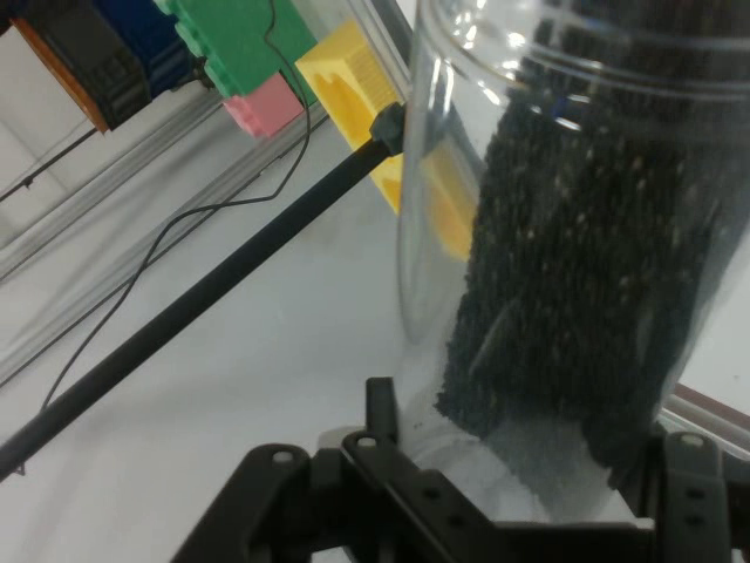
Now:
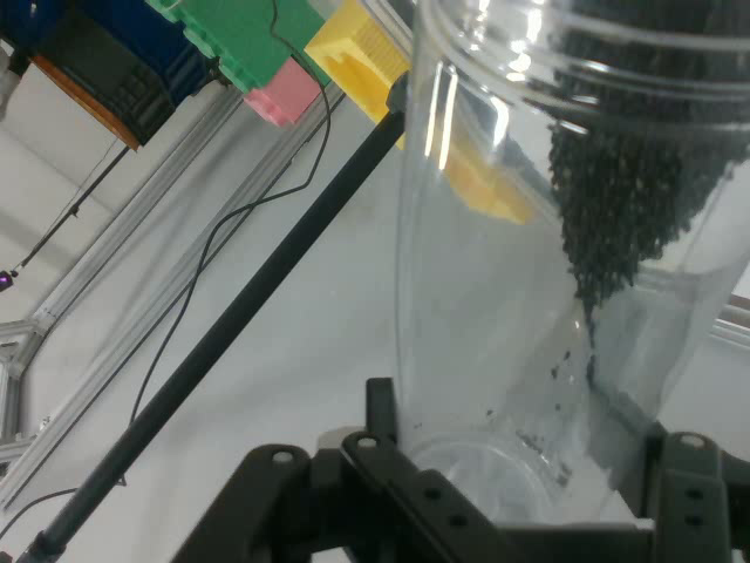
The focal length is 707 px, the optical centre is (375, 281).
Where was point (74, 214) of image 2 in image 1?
[26, 185]
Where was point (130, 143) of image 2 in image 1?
[99, 125]
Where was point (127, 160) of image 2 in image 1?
[92, 141]
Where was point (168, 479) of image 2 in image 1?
[70, 474]
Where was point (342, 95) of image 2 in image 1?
[325, 117]
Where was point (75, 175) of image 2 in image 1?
[35, 146]
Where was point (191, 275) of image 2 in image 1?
[136, 268]
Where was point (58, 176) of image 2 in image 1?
[17, 144]
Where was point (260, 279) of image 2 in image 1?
[208, 283]
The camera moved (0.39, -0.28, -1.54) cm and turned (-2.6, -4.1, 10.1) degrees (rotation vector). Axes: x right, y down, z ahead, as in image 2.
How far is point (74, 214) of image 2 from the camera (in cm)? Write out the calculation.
Match in image 1: (26, 185)
Lens distortion: small
Corrected for the turn = (26, 185) rotated by (2.6, 4.1, -10.1) degrees = (71, 213)
Shift in x = 71 − 74 = -3 px, too small to triangulate
Depth ≈ 340.8 cm
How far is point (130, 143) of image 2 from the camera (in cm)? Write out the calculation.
Match in image 1: (99, 125)
Lens distortion: small
Corrected for the turn = (99, 125) rotated by (2.6, 4.1, -10.1) degrees = (128, 142)
Shift in x = 128 − 130 = -2 px, too small to triangulate
Depth ≈ 281.8 cm
